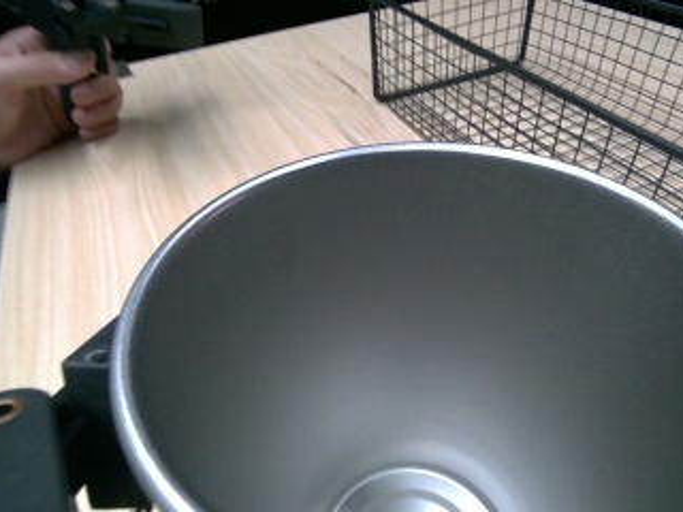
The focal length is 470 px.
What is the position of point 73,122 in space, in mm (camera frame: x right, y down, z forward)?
(-203, -102, 360)

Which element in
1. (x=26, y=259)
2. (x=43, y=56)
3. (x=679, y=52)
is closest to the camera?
(x=26, y=259)

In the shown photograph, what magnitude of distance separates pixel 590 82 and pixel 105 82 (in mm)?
372

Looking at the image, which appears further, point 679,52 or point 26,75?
point 679,52

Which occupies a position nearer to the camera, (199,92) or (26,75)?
(26,75)

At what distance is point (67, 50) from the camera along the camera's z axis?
0.29 metres

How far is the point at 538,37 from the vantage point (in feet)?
1.47

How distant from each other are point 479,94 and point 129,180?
27.0cm

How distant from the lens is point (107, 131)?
1.196 feet

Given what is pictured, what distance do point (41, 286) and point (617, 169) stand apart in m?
0.33

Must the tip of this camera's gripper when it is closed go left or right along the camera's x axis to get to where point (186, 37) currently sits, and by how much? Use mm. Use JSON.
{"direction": "left", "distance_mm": 106}

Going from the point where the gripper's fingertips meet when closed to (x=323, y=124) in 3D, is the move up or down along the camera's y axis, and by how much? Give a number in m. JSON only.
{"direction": "up", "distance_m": 0.106}

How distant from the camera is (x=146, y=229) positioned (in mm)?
276

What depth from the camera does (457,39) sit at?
0.25 metres

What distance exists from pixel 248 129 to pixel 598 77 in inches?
11.30

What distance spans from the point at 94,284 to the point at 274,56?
1.047 ft

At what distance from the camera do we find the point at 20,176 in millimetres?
334

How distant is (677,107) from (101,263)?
1.220ft

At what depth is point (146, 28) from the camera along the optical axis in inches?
10.71

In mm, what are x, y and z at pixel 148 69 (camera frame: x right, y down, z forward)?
(-193, -187, 471)

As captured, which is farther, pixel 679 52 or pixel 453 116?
pixel 679 52

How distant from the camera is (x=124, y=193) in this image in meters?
0.31

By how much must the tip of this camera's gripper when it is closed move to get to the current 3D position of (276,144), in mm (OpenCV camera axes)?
(-60, -87, 225)

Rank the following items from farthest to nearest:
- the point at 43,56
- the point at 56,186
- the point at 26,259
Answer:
1. the point at 56,186
2. the point at 43,56
3. the point at 26,259

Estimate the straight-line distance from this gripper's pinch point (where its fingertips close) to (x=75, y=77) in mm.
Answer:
283

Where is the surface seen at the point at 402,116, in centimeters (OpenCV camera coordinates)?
(4.7, -10.6, 35.1)

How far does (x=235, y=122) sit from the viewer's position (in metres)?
0.37
